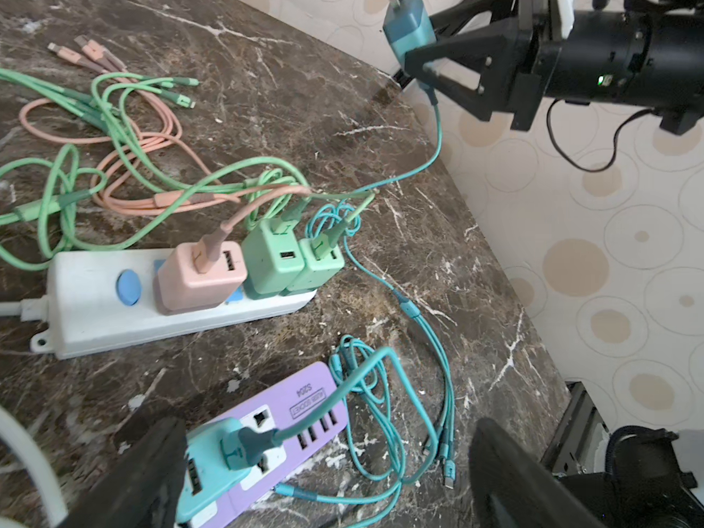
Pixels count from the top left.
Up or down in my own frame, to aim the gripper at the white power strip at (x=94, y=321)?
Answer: down
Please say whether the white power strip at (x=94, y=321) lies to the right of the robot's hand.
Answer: no
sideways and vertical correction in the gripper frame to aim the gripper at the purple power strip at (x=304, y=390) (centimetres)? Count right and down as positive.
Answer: (-1.3, 12.0)
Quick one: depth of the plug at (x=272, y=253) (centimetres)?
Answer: 23.9
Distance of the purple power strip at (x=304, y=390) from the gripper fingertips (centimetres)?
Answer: 17.2
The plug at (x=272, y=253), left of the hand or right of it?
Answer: left
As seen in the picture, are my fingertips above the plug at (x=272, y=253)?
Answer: no
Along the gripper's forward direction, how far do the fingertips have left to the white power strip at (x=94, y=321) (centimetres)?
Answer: 9.6
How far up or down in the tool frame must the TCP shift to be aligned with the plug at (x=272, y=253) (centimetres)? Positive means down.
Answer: 2.9
